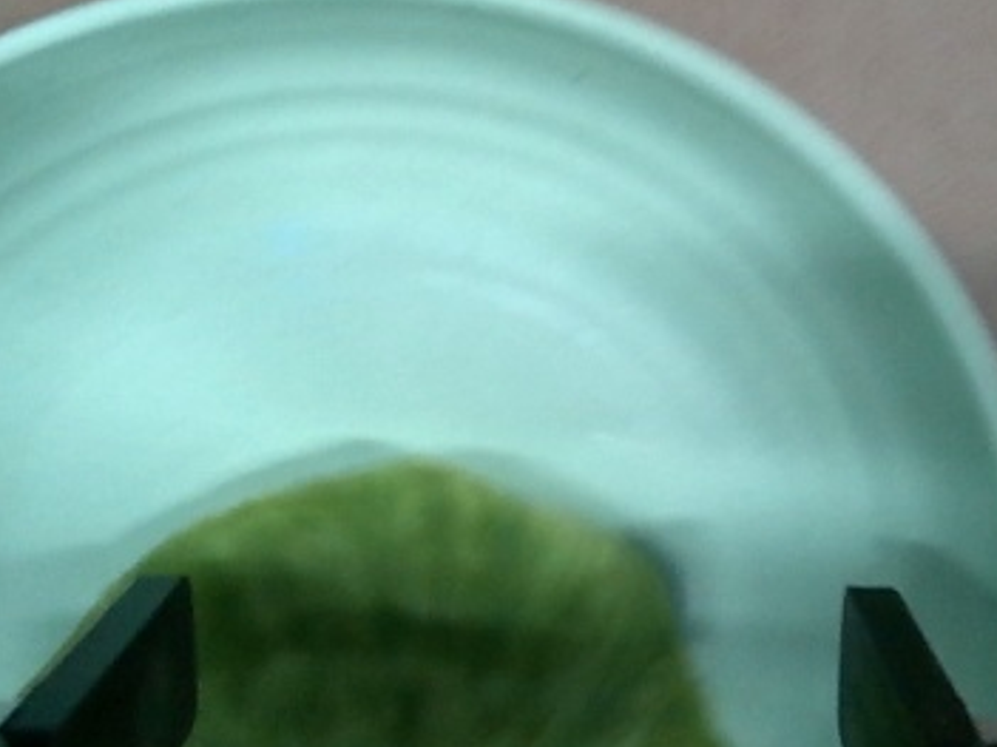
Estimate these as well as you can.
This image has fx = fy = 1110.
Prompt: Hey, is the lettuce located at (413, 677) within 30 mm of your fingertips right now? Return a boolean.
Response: True

